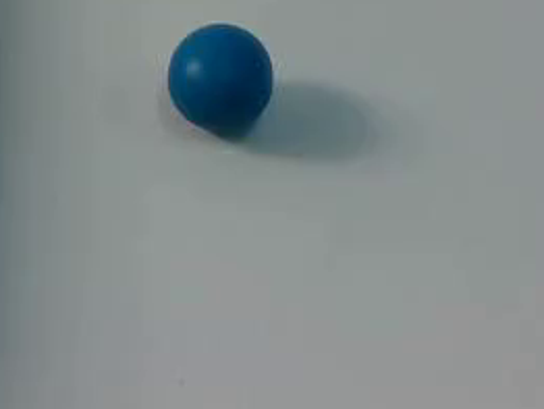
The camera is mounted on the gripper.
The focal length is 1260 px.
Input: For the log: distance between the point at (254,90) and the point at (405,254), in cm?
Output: Around 8.8 centimeters
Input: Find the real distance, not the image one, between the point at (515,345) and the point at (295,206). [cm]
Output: Around 9.9 centimeters
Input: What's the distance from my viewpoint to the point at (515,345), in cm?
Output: Around 47.3 centimeters
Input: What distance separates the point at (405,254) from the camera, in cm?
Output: Around 49.5 centimeters
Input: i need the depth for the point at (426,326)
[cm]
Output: Around 47.4 centimeters
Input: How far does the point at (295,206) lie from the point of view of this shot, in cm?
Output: Around 50.4 centimeters
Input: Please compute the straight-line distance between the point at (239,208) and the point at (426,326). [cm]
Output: Around 8.6 centimeters
